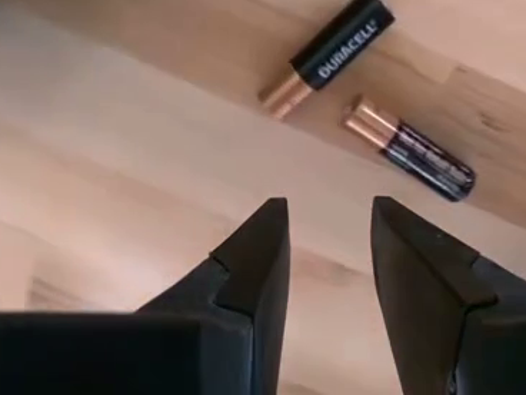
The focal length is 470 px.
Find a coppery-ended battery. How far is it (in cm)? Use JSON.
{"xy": [359, 23], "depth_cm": 13.7}
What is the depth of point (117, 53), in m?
0.158
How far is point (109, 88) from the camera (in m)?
0.163
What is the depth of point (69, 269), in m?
0.194
